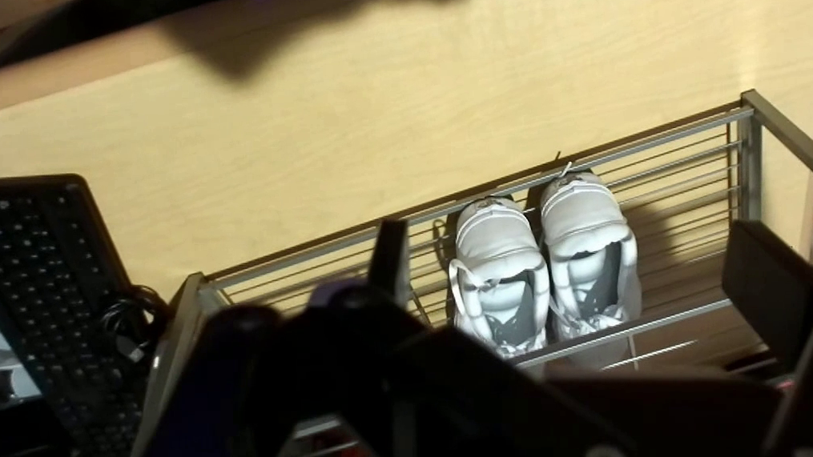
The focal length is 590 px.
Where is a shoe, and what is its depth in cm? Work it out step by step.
Location: (499, 276)
Edges: (450, 283), (548, 272)
Span in pixels = √((548 − 450)² + (283 − 272)²) = 99 px
Actual span ≈ 9.5 cm
Depth = focal length × actual span ÷ span in pixels = 590 × 9.5 ÷ 99 = 56.6 cm
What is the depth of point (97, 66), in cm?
52.0
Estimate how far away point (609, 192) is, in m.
0.60
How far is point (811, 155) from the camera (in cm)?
50.7
